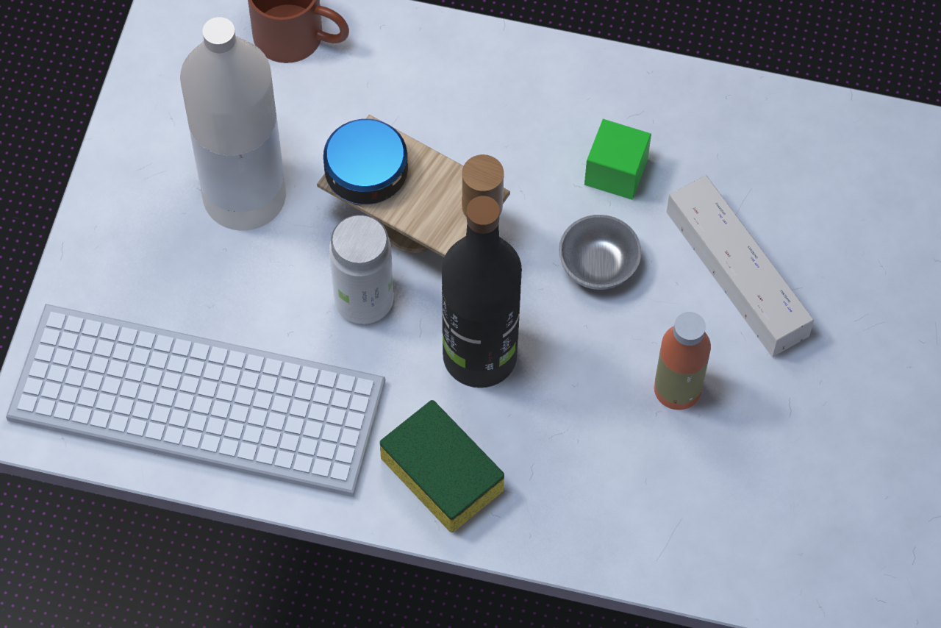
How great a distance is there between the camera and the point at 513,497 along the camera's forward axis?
7.856 ft

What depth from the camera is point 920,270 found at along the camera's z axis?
2.511 metres

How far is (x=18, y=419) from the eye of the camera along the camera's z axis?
2.416 metres

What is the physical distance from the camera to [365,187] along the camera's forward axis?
7.940 ft

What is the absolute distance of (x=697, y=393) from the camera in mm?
2420

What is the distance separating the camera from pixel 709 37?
3466mm

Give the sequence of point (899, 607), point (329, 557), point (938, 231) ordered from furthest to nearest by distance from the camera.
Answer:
point (329, 557), point (938, 231), point (899, 607)

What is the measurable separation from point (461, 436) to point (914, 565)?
0.461 metres

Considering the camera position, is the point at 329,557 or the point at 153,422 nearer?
the point at 153,422

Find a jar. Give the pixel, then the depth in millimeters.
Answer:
(362,269), 2371 millimeters

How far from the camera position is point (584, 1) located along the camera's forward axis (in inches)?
137.50

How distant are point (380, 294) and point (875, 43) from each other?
1286 mm

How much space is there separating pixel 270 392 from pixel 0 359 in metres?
0.910

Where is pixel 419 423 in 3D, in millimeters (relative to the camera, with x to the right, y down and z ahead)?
(-50, 108, 2385)

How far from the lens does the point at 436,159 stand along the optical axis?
2.474 m

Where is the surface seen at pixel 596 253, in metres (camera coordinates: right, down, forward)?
(0.131, -0.063, 2.513)

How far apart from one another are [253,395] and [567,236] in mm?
364

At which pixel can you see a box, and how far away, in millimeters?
(739,265), 2468 millimeters

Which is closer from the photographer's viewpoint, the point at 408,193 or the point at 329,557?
the point at 408,193
